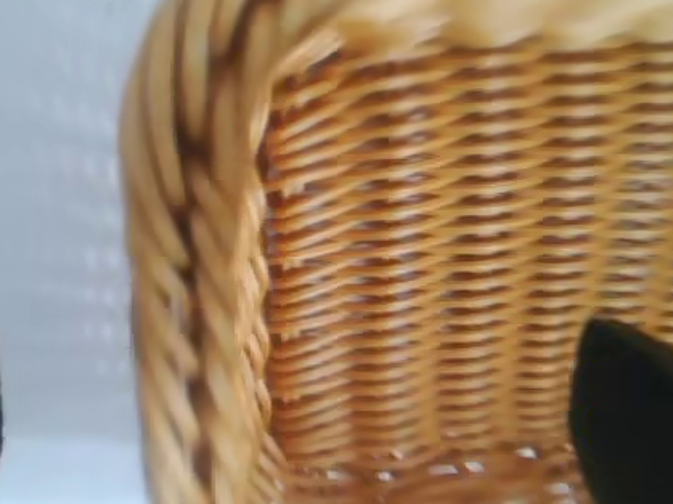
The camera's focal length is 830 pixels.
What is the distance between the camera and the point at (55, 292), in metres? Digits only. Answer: 0.211
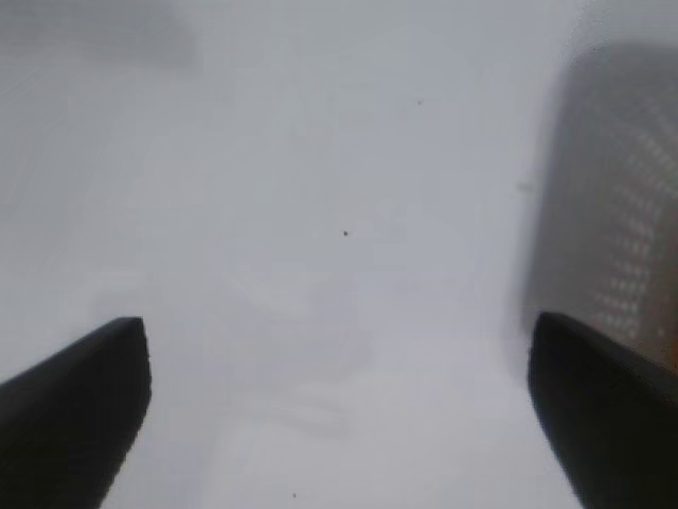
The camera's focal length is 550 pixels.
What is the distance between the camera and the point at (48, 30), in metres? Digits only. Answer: 0.281
